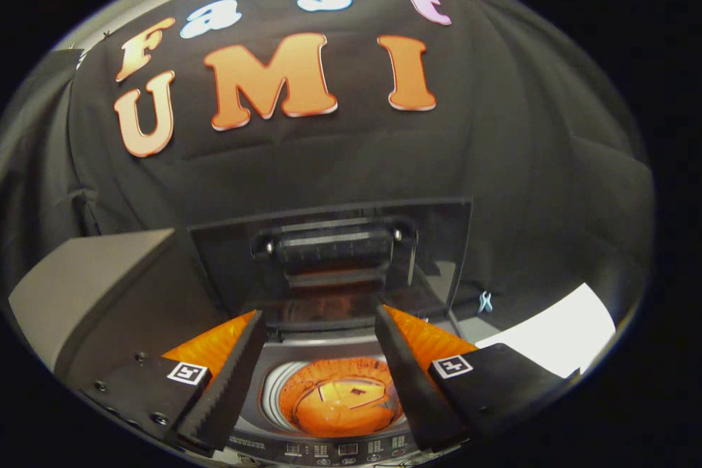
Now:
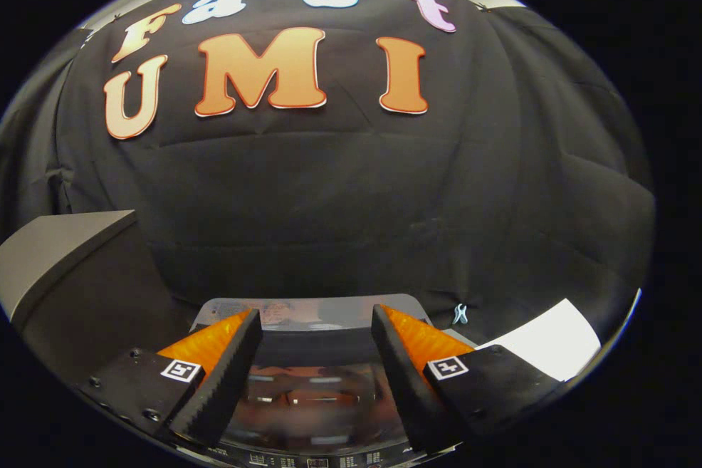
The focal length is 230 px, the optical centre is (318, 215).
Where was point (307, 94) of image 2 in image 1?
[318, 100]
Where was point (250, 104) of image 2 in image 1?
[265, 114]
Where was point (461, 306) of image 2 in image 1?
[486, 294]
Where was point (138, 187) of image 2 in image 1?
[165, 202]
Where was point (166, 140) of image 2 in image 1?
[187, 155]
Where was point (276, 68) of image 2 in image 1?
[285, 76]
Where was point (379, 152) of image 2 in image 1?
[394, 151]
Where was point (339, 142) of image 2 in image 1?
[355, 144]
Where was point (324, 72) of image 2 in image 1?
[331, 76]
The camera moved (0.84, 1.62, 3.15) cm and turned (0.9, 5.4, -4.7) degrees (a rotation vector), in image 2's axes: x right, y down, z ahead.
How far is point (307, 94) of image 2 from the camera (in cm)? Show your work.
Match in image 1: (318, 100)
Lens distortion: too large to triangulate
Estimated depth ≈ 55.8 cm
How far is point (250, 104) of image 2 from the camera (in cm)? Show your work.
Match in image 1: (265, 114)
Lens distortion: too large to triangulate
Estimated depth ≈ 55.4 cm
